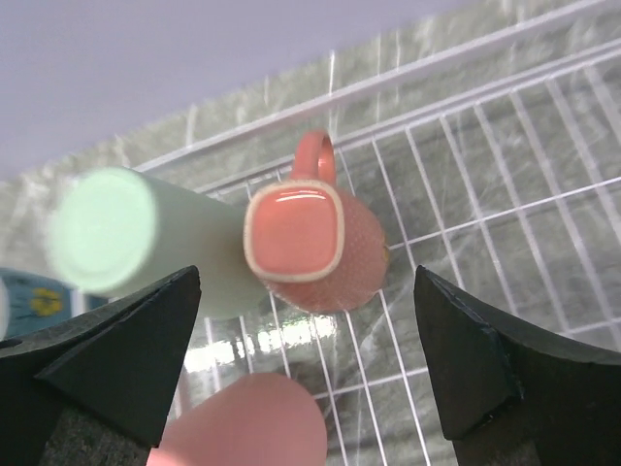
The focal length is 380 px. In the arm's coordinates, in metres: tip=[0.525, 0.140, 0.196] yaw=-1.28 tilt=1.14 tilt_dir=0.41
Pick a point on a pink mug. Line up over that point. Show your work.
Pink mug: at (313, 242)
Spot straight below the gripper: (329, 288)
Offset right in the picture: about -0.003 m
Offset up in the picture: about 0.020 m
Picture right, in the arm's axes = (cos(yaw), sin(yaw)) = (cos(-1.28), sin(-1.28)) = (0.287, -0.958)
Picture up, in the arm's axes = (-sin(yaw), cos(yaw)) = (0.958, 0.287)
Move = offset right * picture right + offset up * picture up = -0.003 * (0.287, -0.958) + 0.020 * (0.958, 0.287) = (0.018, 0.009) m
Target = tip + move = (0.525, 0.140) + (0.018, 0.009) = (0.543, 0.149) m
Length of the move = sqrt(0.018^2 + 0.009^2) = 0.02012 m
Already lined up (within 0.02 m)? 0.02012 >= 0.02, so no
